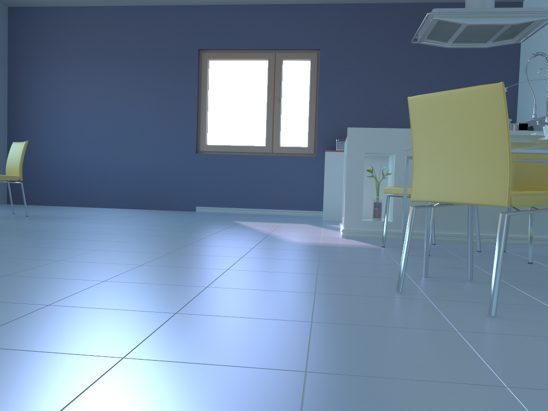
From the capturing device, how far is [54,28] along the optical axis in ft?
19.5

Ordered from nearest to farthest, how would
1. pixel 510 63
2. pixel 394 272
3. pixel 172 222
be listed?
1. pixel 394 272
2. pixel 172 222
3. pixel 510 63

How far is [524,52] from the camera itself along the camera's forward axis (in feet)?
17.1

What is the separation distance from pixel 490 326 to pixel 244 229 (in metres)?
2.62

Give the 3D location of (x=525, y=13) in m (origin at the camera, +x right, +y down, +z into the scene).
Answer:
(1.72, -1.31, 3.24)

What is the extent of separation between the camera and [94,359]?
99 centimetres

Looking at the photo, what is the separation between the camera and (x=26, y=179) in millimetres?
6074

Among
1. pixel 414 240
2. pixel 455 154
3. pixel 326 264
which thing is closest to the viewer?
pixel 455 154

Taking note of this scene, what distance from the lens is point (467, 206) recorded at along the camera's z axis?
6.40 feet

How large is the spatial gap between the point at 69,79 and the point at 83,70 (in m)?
0.21

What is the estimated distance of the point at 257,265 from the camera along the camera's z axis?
2180 mm

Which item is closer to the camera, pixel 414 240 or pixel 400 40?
pixel 414 240

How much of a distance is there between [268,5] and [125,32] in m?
1.79

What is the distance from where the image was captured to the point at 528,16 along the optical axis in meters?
3.28

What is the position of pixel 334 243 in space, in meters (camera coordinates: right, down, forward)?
(0.39, 0.25, 3.11)

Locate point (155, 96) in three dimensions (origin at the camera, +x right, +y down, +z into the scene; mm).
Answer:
(-1452, -1340, 5839)

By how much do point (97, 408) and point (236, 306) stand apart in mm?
688

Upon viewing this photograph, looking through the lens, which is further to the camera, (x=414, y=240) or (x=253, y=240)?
(x=414, y=240)

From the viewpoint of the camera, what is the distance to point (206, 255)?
2431 millimetres

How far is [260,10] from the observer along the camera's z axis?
5.65 m

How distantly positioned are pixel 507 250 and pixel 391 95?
9.64 feet

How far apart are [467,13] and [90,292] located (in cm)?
305
